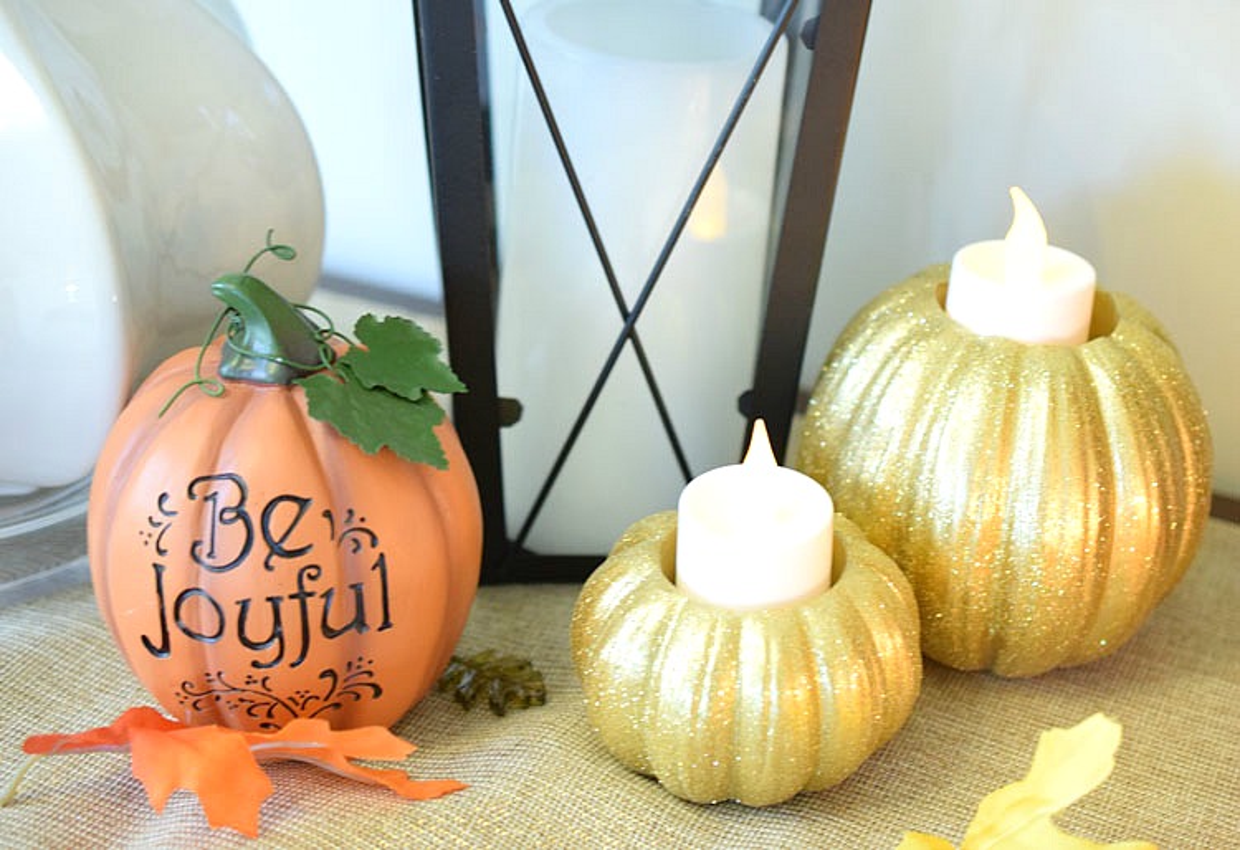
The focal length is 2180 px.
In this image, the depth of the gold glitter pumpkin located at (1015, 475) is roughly 0.557 m.
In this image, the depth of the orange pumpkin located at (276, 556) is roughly 0.523 m.
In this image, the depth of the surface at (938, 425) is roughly 0.563 m.
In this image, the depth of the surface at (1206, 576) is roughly 0.648 m.
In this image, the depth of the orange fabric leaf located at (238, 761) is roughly 0.527 m.
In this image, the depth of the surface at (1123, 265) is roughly 0.667 m.
